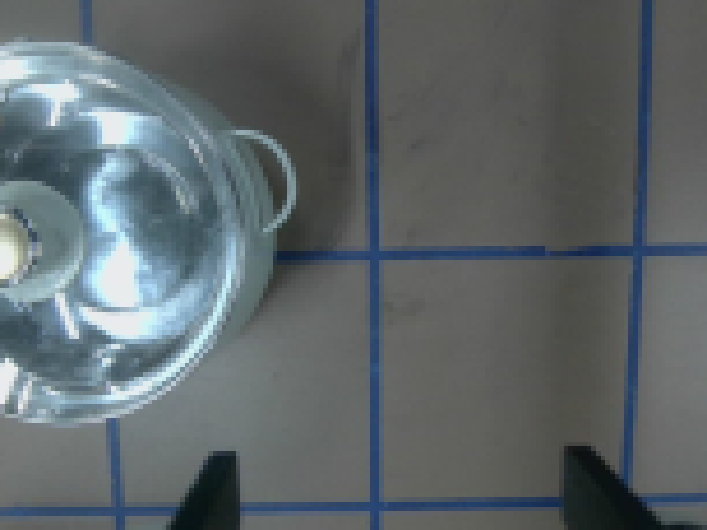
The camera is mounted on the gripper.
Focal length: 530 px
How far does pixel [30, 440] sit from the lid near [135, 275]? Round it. 9 in
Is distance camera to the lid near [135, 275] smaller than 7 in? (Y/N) N
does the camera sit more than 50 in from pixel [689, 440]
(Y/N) N
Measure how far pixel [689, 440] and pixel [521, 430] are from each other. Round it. 6 in
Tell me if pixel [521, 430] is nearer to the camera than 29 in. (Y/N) Y
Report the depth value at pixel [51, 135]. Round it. 15 in
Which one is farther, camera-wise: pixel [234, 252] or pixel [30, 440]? Pixel [30, 440]
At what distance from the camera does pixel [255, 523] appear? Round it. 20 in
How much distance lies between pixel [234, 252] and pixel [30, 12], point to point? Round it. 12 in
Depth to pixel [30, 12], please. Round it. 18 in
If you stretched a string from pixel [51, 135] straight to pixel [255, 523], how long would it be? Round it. 15 in
